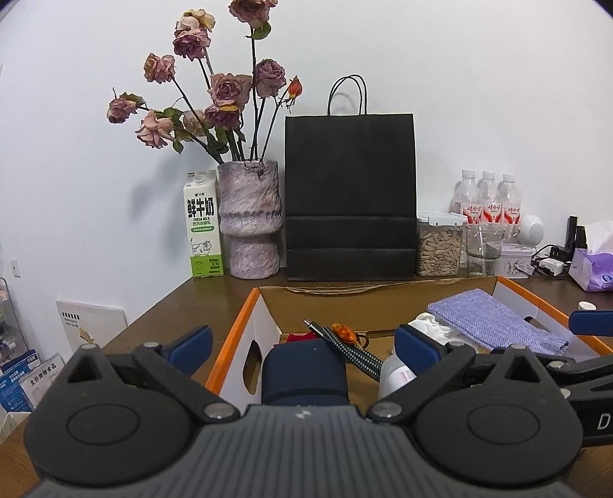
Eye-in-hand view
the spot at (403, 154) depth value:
0.496 meters.
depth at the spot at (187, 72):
0.593 meters.
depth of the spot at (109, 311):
0.800 meters.
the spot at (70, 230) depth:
0.752 meters.
